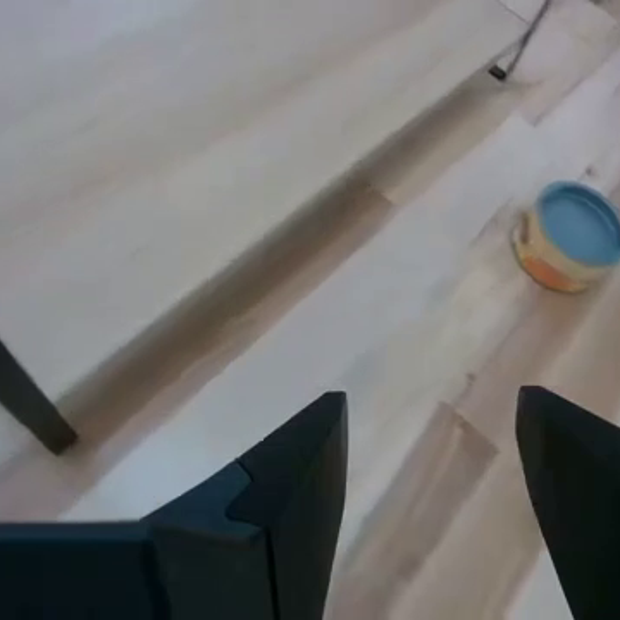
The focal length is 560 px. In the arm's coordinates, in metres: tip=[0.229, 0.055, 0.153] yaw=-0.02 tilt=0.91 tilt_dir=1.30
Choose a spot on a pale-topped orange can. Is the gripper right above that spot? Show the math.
Pale-topped orange can: pixel (572, 233)
Going straight down, the gripper lands at: (289, 539)
Gap right in the image ≈ 0.155 m
Gap up in the image ≈ 0.180 m
Image right, in the arm's axes = (cos(yaw), sin(yaw)) = (cos(-0.02), sin(-0.02)) = (1.000, -0.020)
Image up, in the arm's axes = (-sin(yaw), cos(yaw)) = (0.020, 1.000)
Move = gap right · image right + gap up · image up = 0.155 · (1.000, -0.020) + 0.180 · (0.020, 1.000) = (0.159, 0.177) m
Goal = tip + move = (0.229, 0.055) + (0.159, 0.177) = (0.388, 0.232) m
Distance to move = √(0.159² + 0.177²) = 0.238 m
Lined up (within 0.02 m)? 0.238 ≥ 0.02, so no
